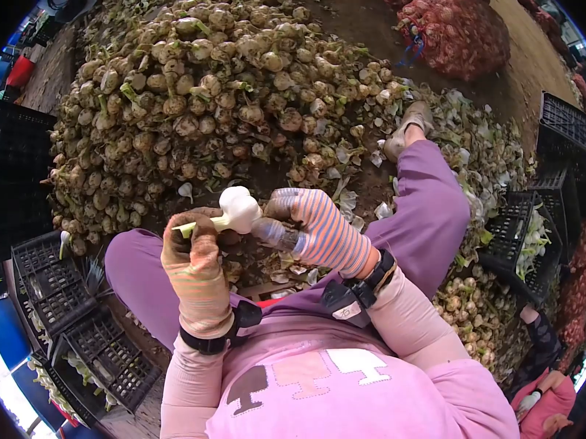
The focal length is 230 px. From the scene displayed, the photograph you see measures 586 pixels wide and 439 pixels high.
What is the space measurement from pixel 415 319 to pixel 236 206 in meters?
0.248

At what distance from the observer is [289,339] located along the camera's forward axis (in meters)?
0.269

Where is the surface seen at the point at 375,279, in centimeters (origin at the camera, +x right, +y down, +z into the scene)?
(9.0, 6.5, 22.8)

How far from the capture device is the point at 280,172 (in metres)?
0.587

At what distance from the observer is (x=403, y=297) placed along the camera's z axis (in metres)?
0.238

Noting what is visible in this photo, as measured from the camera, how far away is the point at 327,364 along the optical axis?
209 mm

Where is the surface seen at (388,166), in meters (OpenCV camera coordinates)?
(0.282, -0.158, 0.611)

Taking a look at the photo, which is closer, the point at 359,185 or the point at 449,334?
the point at 449,334

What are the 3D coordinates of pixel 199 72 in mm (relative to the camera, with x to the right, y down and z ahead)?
(-209, -332, 394)

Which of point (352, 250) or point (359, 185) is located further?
point (359, 185)

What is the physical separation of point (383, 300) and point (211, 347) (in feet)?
0.665

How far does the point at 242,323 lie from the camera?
244mm

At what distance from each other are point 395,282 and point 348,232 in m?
0.085

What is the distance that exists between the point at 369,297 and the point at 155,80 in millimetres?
536

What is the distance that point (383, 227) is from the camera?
1.104 ft

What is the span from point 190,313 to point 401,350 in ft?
0.924

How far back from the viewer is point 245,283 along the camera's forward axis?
0.613 meters

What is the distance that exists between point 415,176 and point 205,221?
0.359m

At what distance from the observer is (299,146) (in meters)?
0.556

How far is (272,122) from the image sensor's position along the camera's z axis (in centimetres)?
52.2
